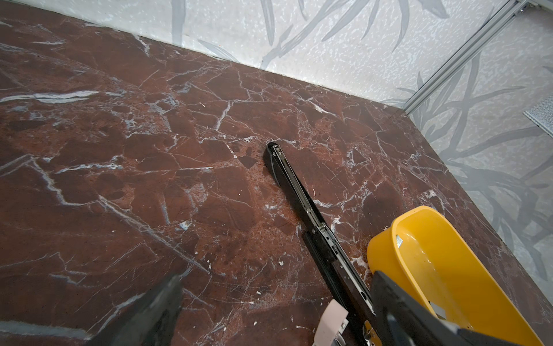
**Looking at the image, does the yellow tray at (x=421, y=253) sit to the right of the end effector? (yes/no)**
Yes

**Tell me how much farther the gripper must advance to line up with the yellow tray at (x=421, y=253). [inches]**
Roughly 7.3 inches ahead of the tips.

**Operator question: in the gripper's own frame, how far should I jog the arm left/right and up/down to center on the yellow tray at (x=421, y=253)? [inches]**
It's 10.4 inches to the right and 7.4 inches down in the gripper's frame.

